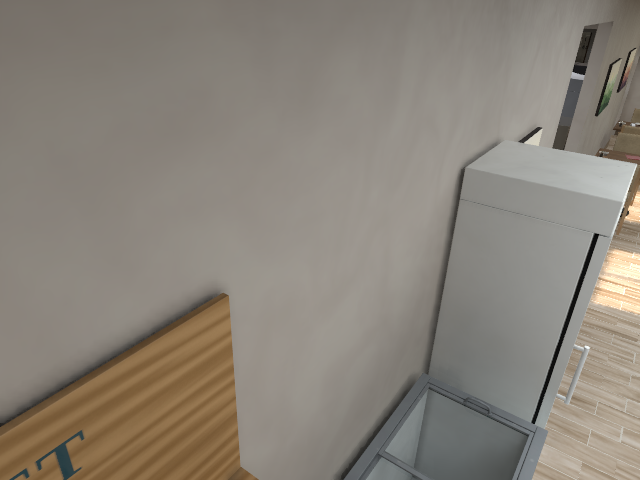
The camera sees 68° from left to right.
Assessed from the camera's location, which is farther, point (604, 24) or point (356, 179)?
point (604, 24)

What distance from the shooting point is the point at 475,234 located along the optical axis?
2179mm

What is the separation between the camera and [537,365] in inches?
88.01

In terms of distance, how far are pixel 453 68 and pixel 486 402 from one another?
5.108 ft

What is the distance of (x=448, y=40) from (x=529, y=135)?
1695 millimetres

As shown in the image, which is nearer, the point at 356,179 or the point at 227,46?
the point at 227,46

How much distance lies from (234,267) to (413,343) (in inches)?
59.39

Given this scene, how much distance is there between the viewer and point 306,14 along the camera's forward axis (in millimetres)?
968

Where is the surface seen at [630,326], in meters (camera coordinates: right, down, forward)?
(2.841, 0.791, 4.335)

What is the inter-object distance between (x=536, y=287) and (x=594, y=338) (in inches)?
102.59

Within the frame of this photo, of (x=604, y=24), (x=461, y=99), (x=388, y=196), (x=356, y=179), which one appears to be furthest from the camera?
(x=604, y=24)

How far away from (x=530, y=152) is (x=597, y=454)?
2128 millimetres

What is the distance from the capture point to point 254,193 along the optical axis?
0.998 m

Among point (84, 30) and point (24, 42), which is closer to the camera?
point (24, 42)

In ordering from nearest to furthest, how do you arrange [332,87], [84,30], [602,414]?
1. [84,30]
2. [332,87]
3. [602,414]

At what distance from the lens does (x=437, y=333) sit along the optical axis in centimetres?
250.7

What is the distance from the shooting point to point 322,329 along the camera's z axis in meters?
1.448

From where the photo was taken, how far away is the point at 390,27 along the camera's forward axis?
125.7 centimetres

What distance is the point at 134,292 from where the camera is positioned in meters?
0.813

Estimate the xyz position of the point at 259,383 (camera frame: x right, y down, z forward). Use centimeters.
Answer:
(-15.8, 37.5, 123.8)

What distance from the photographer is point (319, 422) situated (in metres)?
1.639

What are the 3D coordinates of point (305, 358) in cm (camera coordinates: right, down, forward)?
(-4.3, 35.3, 141.1)

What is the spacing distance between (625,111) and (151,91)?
12.207 metres
